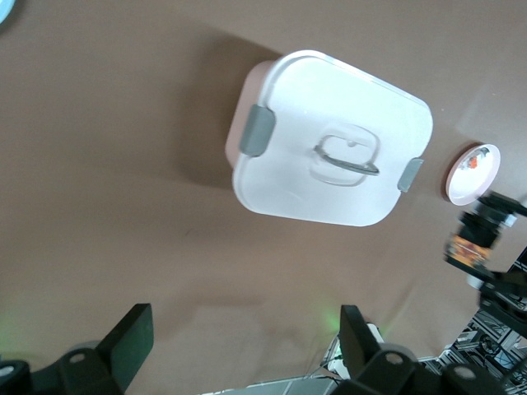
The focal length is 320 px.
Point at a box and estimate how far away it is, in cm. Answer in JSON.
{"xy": [329, 197], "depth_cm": 52.3}
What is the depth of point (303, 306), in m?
0.880
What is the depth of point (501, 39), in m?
0.712
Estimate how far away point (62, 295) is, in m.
0.586
